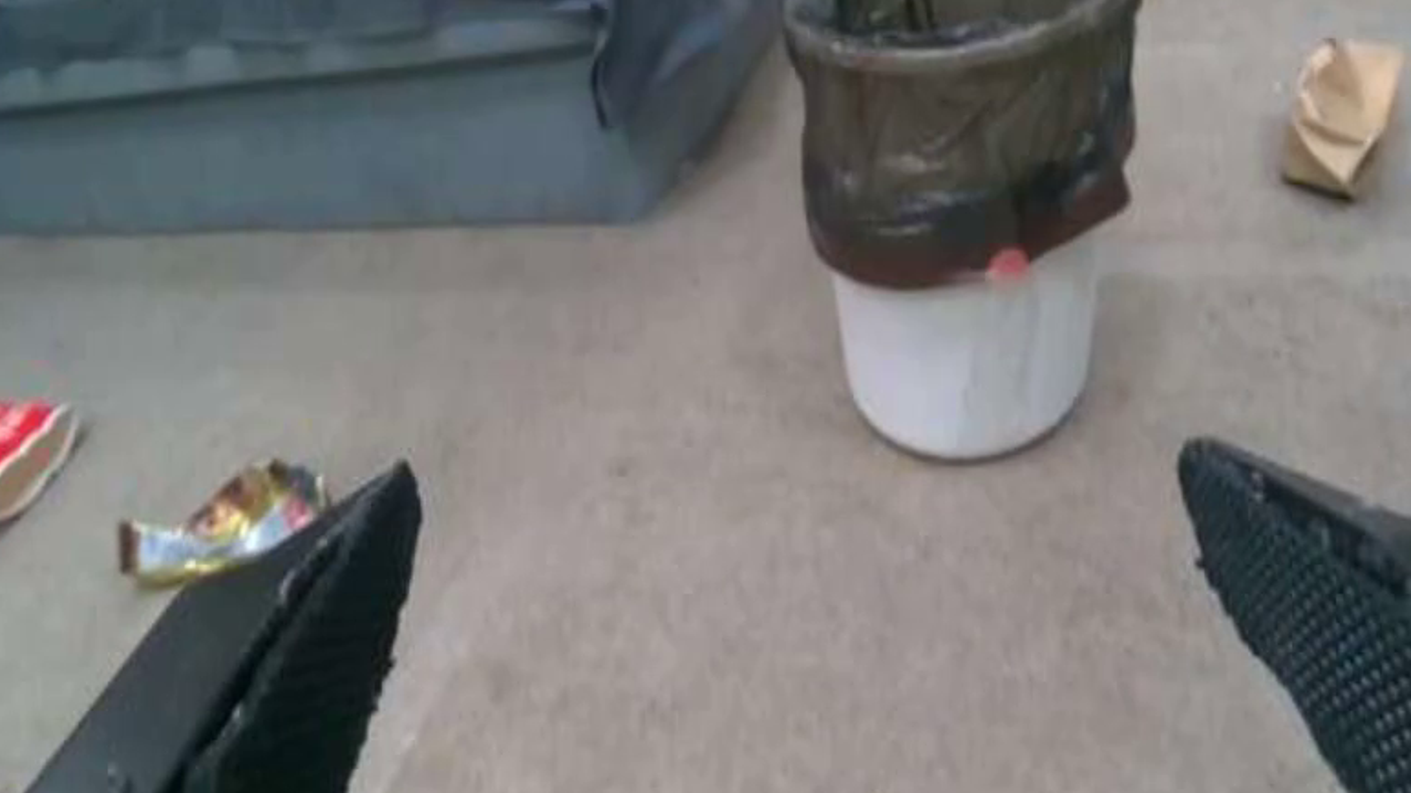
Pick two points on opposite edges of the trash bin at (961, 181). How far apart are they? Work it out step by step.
Real size ≈ 21.6 cm
Endpoints: (807, 200), (1123, 163)
Apparent size = √((1123 − 807)² + (200 − 163)²) = 318 px
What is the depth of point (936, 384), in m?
0.683
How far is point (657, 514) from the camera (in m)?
0.742
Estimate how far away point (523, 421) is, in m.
0.861
